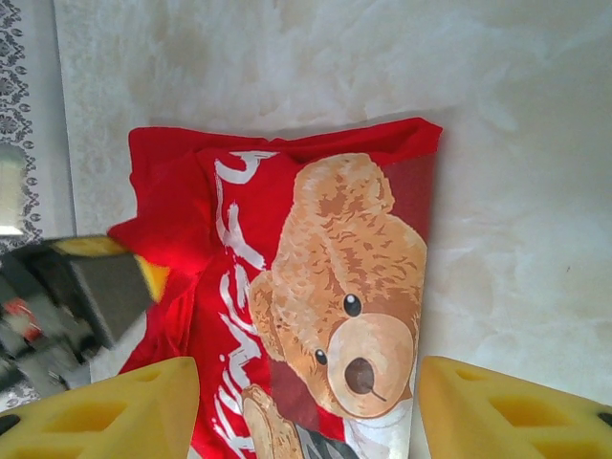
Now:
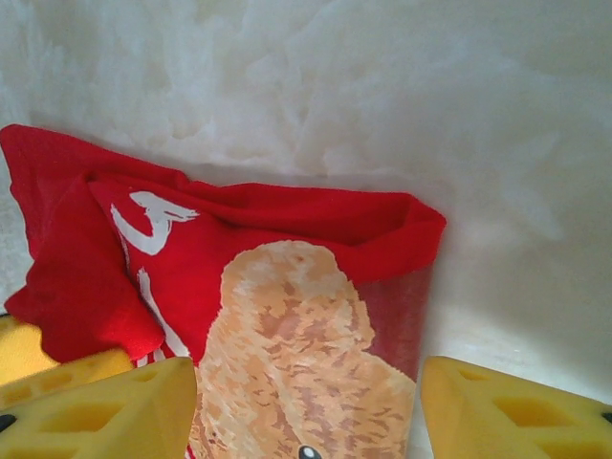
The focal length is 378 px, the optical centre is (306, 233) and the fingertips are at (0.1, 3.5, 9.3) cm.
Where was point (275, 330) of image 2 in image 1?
[329, 209]
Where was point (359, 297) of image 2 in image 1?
[384, 176]
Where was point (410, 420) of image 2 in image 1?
[423, 274]
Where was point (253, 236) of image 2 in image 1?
[316, 157]
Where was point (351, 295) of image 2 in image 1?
[379, 175]
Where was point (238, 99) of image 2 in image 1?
[307, 80]
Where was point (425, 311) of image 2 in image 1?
[431, 192]
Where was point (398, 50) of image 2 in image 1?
[411, 29]
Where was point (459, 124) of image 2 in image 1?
[449, 69]
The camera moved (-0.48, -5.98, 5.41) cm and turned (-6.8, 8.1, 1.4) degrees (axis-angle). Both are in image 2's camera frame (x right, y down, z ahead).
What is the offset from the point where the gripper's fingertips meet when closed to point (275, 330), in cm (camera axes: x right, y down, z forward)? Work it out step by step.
Match in image 1: (329, 209)
Lens distortion: small
With the camera's turn undone = (329, 209) rotated by (6.8, -8.1, -1.4) degrees = (274, 163)
Shift in y = 163 − 330 = -167 px
Pixels from centre = 163 − 233 = -70 px
Depth = (focal length × move down − pixels from centre × move ahead) ÷ shift = (378 × (-5.98) − (-70) × 5.41) ÷ (-167) = (-2260.44 − (-378.7)) ÷ (-167) = -1881.74 ÷ (-167) = 11.3 cm
Right of the camera = (x − centre x) × depth ÷ focal length = (275 − 306) × 11.3 ÷ 378 = -0.9 cm
Down from the camera = (y − centre y) × depth ÷ focal length = (330 − 233) × 11.3 ÷ 378 = 2.9 cm
From the fingertips = (right, down, depth) − fingertips = (-0.9, 2.9, 11.3) − (0.1, 3.5, 9.3) = (-1.0, -0.6, 2.0) cm
Would the fingertips close on that exact spot? no
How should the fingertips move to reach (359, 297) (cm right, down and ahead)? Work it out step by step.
Match in image 1: (384, 176)
Lens distortion: small
With the camera's turn undone = (384, 176) rotated by (6.8, -8.1, -1.4) degrees = (329, 129)
Shift in y = 129 − 297 = -168 px
Pixels from centre = 129 − 233 = -104 px
Depth = (focal length × move down − pixels from centre × move ahead) ÷ shift = (378 × (-5.98) − (-104) × 5.41) ÷ (-168) = (-2260.44 − (-562.64)) ÷ (-168) = -1697.8 ÷ (-168) = 10.1 cm
Right of the camera = (x − centre x) × depth ÷ focal length = (359 − 306) × 10.1 ÷ 378 = 1.4 cm
Down from the camera = (y − centre y) × depth ÷ focal length = (297 − 233) × 10.1 ÷ 378 = 1.7 cm
From the fingertips = (right, down, depth) − fingertips = (1.4, 1.7, 10.1) − (0.1, 3.5, 9.3) = (1.3, -1.8, 0.8) cm
Would the fingertips close on that exact spot? maybe
